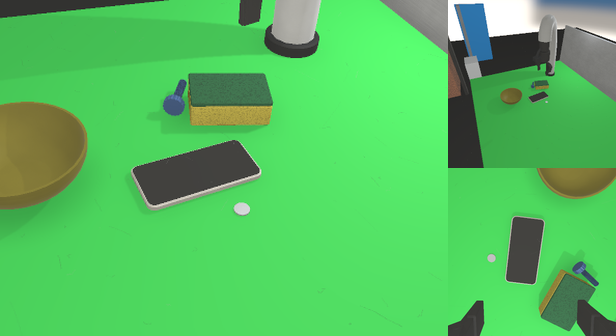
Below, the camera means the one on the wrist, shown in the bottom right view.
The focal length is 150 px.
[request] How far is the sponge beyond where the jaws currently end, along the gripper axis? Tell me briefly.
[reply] 18.0 centimetres forward.
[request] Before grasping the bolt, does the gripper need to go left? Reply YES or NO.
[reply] NO
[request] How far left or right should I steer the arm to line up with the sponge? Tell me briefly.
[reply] Looks like 8.8 centimetres to the right.
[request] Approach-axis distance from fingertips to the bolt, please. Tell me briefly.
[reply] 18.8 centimetres in the pointing direction.
